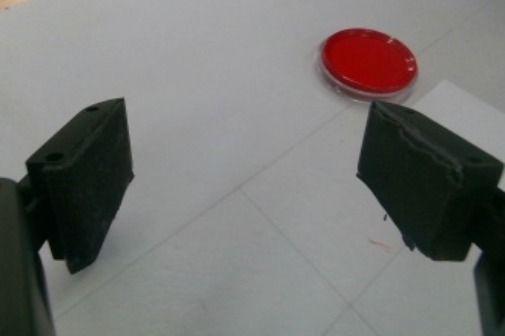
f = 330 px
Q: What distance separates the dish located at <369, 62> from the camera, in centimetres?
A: 26.9 centimetres
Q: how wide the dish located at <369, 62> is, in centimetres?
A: 7.7 centimetres
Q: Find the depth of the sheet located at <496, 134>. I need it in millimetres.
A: 246 millimetres
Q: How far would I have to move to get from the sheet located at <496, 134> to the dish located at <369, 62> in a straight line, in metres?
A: 0.107 metres
